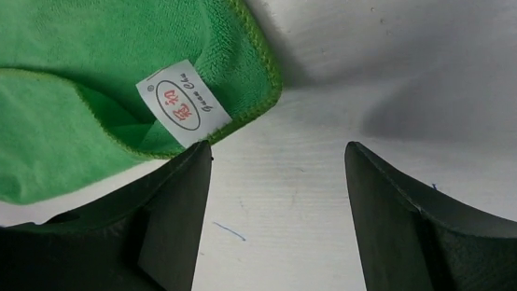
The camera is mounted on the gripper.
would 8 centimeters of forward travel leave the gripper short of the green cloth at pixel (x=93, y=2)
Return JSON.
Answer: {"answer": false}
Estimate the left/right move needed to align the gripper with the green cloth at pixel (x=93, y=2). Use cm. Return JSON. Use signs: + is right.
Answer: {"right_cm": -8.4}
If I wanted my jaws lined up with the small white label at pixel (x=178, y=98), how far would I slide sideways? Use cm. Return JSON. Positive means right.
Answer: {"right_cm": -4.0}
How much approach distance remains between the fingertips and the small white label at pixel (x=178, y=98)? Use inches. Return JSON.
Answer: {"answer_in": 0.6}
